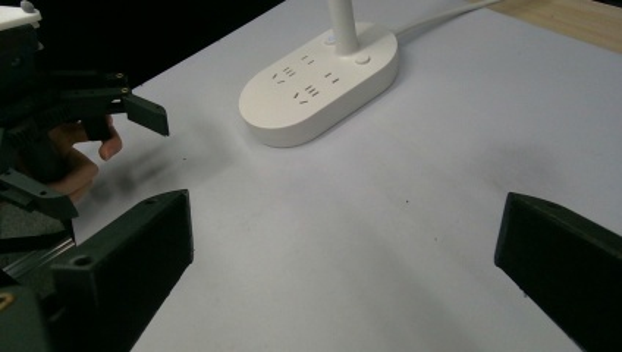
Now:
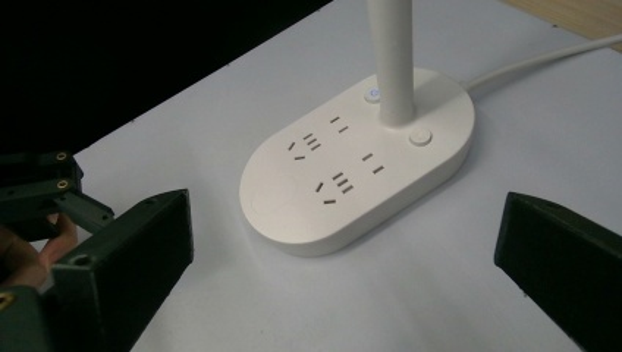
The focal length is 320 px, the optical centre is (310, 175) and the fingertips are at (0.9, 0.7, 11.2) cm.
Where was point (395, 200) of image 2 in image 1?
[348, 98]
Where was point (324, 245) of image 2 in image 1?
[301, 132]
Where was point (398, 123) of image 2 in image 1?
[347, 53]
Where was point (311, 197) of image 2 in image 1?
[291, 101]
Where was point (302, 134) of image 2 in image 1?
[282, 68]
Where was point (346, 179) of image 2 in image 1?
[314, 88]
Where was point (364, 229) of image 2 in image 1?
[328, 122]
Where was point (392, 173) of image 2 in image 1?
[345, 81]
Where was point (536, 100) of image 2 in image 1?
[441, 40]
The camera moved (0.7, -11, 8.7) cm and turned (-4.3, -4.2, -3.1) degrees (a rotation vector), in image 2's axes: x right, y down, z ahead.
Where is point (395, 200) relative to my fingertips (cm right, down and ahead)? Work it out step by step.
Same point in image 1: (348, 98)
Lens distortion: small
With the camera's turn undone = (348, 98) rotated by (4.3, 4.2, 3.1) degrees = (378, 74)
Shift in y = 74 - 200 = -126 px
Pixels from centre = 74 - 175 = -101 px
Depth = (focal length × move down - pixels from centre × move ahead) / shift = (320 × (-11) - (-101) × 8.7) / (-126) = (-3520 - (-878.7)) / (-126) = -2641.3 / (-126) = 21.0 cm
Right of the camera = (x - centre x) × depth / focal length = (395 - 310) × 21.0 / 320 = 5.6 cm
Down from the camera = (y - centre y) × depth / focal length = (200 - 175) × 21.0 / 320 = 1.6 cm
From the fingertips = (right, down, depth) - fingertips = (5.6, 1.6, 21.0) - (0.9, 0.7, 11.2) = (4.7, 0.9, 9.8) cm
Between the fingers? no
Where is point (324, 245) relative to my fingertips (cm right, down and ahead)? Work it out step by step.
Same point in image 1: (301, 132)
Lens distortion: small
With the camera's turn undone = (301, 132) rotated by (4.3, 4.2, 3.1) degrees = (328, 107)
Shift in y = 107 - 245 = -138 px
Pixels from centre = 107 - 175 = -68 px
Depth = (focal length × move down - pixels from centre × move ahead) / shift = (320 × (-11) - (-68) × 8.7) / (-138) = (-3520 - (-591.6)) / (-138) = -2928.4 / (-138) = 21.2 cm
Right of the camera = (x - centre x) × depth / focal length = (324 - 310) × 21.2 / 320 = 0.9 cm
Down from the camera = (y - centre y) × depth / focal length = (245 - 175) × 21.2 / 320 = 4.6 cm
From the fingertips = (right, down, depth) - fingertips = (0.9, 4.6, 21.2) - (0.9, 0.7, 11.2) = (0.0, 3.9, 10.0) cm
Between the fingers? no
